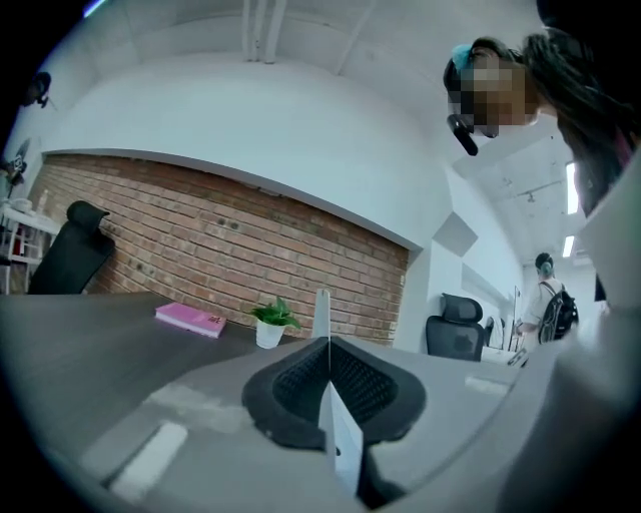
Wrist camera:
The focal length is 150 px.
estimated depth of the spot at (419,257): 88.0 centimetres.
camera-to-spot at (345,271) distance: 81.5 centimetres.
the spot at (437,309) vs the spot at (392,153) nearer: The spot at (437,309).
